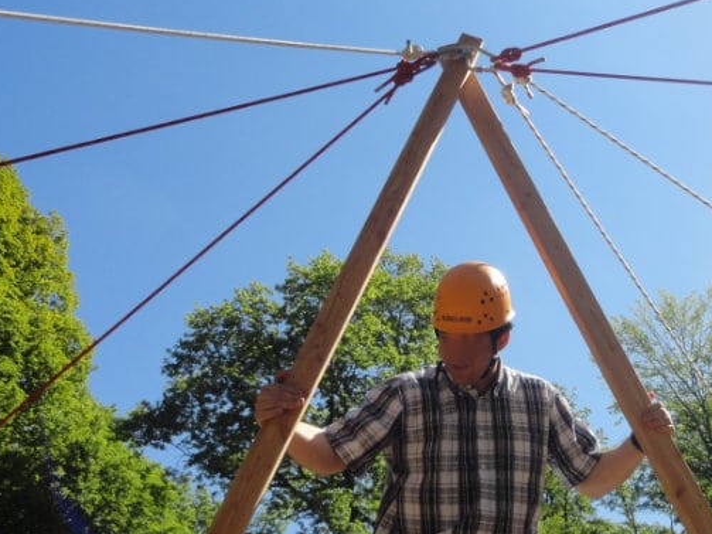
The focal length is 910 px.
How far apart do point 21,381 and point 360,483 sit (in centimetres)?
806

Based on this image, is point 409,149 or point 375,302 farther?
point 375,302

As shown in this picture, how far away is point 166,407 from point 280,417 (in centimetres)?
1854

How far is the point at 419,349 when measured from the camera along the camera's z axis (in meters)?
21.1

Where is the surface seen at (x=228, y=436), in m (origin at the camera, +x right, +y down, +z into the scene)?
(-2.80, 3.79, 20.48)

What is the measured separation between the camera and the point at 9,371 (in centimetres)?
2010

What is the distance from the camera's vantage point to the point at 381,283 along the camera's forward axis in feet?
72.8

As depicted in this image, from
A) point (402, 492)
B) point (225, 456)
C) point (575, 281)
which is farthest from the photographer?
point (225, 456)

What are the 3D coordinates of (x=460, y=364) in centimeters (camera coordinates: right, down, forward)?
(42, 39, 360)

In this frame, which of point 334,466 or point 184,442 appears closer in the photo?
point 334,466

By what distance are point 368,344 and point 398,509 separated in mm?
17114

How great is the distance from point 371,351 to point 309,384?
17.0 meters

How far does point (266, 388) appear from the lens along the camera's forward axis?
365 centimetres

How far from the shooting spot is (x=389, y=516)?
11.3 feet

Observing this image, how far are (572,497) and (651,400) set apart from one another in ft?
65.9

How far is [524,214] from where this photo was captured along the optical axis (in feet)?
14.4

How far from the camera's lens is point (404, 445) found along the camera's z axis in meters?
3.57

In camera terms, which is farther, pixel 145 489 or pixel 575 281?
pixel 145 489

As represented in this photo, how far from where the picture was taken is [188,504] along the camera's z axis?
23.3 metres

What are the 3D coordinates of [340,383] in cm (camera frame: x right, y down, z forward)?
(-33, 259, 2036)

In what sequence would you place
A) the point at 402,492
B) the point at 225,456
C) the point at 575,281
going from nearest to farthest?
1. the point at 402,492
2. the point at 575,281
3. the point at 225,456

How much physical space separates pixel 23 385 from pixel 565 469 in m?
19.5

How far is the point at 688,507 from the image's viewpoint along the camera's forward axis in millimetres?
3579
